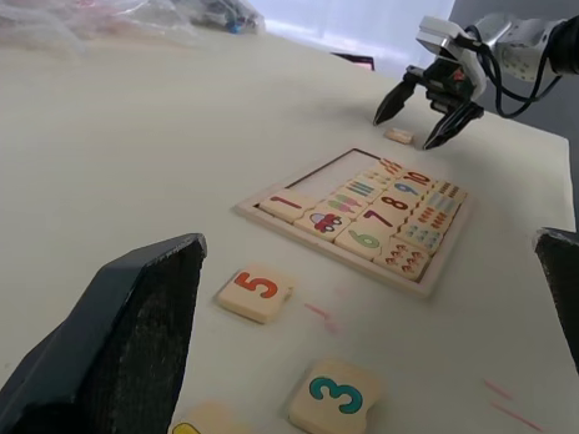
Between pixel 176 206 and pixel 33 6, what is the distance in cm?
34.0

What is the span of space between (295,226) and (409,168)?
19.5cm

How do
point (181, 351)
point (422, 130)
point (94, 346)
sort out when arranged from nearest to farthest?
point (94, 346), point (181, 351), point (422, 130)

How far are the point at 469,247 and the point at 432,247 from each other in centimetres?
3.7

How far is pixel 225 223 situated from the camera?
0.290m

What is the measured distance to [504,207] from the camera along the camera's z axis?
422mm

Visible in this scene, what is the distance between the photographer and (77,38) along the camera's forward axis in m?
0.531

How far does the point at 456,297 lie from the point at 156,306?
230mm

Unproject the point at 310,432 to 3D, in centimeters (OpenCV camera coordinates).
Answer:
(0.7, 7.6, 17.6)

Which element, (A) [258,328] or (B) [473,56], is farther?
(B) [473,56]

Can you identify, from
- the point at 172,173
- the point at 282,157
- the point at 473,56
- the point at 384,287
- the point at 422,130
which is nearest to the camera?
the point at 384,287

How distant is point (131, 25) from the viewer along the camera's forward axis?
1.961ft

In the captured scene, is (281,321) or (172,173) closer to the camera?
(281,321)

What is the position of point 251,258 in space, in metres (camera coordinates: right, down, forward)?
(-0.020, 0.022, 0.264)

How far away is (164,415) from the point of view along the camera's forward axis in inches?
3.21

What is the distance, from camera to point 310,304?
240 millimetres

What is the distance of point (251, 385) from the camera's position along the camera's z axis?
0.189 m

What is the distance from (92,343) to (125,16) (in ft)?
1.995

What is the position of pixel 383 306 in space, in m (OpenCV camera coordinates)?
(0.049, 0.046, 0.253)

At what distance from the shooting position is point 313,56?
842 millimetres

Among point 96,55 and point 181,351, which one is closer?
point 181,351

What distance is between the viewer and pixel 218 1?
0.831m
